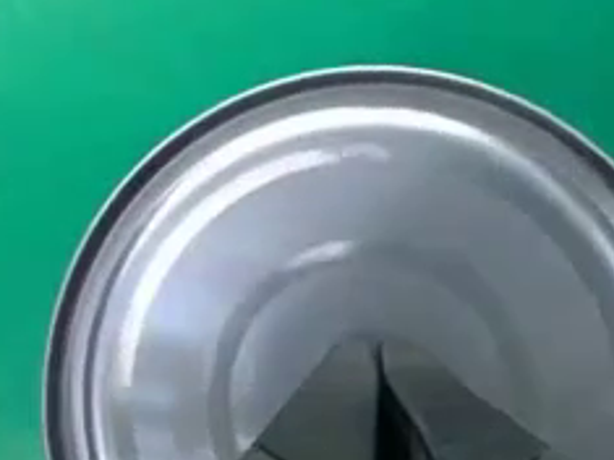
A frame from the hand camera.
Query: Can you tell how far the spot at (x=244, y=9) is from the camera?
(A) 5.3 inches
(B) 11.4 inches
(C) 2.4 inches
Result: (A) 5.3 inches
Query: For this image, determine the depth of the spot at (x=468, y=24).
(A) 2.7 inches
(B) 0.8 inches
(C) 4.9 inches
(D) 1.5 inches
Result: (C) 4.9 inches
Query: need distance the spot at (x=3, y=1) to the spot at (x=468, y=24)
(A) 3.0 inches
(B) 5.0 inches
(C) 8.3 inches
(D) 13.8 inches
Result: (A) 3.0 inches
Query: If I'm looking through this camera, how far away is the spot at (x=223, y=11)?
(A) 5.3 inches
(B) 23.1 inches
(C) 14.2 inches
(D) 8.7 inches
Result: (A) 5.3 inches
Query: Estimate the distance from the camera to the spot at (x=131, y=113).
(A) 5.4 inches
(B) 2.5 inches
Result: (A) 5.4 inches
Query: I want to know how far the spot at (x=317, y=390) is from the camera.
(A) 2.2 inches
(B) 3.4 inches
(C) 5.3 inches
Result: (B) 3.4 inches
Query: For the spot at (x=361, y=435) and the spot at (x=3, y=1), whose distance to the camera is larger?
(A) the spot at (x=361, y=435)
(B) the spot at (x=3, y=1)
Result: (B) the spot at (x=3, y=1)
